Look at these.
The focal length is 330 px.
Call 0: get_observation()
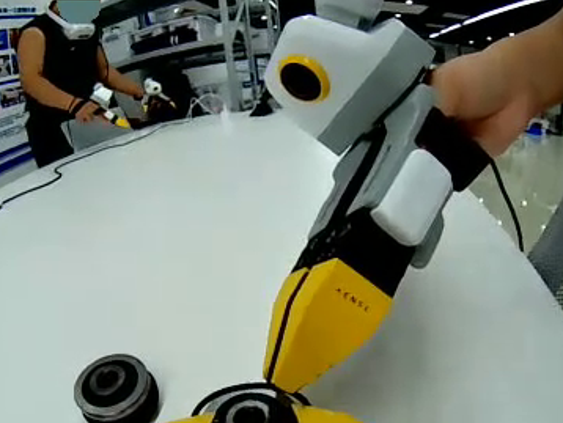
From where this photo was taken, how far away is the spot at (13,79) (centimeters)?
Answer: Around 163.0 centimeters.
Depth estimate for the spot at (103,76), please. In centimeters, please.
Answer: Depth: 126.8 centimeters.
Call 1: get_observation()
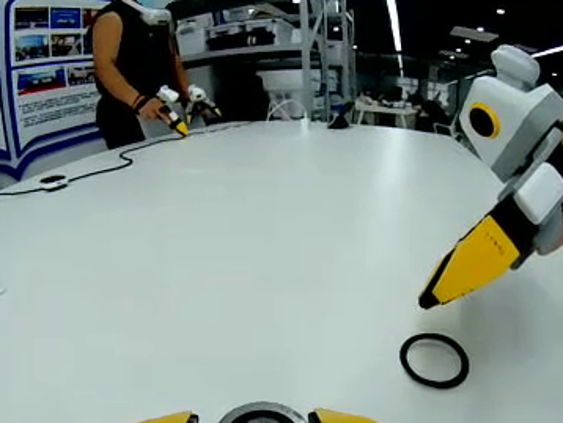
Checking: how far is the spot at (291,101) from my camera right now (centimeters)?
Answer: About 247.9 centimeters.
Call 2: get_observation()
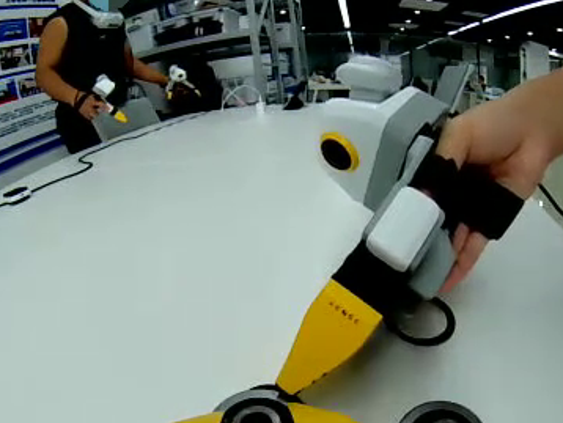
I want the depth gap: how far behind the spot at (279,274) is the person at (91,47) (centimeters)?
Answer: Roughly 79.5 centimeters farther from the camera.
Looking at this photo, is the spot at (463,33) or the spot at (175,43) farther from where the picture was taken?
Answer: The farther one is the spot at (463,33).
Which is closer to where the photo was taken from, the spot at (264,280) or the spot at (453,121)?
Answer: Closer: the spot at (453,121)
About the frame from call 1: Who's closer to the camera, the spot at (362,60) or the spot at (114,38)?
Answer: The spot at (114,38) is closest.
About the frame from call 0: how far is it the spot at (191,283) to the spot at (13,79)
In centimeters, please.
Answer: Around 246.5 centimeters, point to point.
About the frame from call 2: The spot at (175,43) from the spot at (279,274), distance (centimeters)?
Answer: 226.6 centimeters or so.
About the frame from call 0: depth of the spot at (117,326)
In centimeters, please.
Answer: It's 19.6 centimeters away.
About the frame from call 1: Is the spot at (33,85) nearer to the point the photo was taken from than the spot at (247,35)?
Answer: yes
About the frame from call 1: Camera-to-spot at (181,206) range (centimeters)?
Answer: 42.9 centimeters or so.
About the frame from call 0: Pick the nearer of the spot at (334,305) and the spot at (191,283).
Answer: The nearer one is the spot at (334,305).
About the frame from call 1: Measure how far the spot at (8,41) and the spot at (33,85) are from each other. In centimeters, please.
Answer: 36.7 centimeters
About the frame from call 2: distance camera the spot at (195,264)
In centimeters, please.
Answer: 25.9 centimeters, roughly.
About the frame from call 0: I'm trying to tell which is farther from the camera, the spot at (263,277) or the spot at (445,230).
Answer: That's the spot at (445,230).
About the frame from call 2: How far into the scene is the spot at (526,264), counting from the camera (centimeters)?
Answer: Somewhere near 22.5 centimeters.
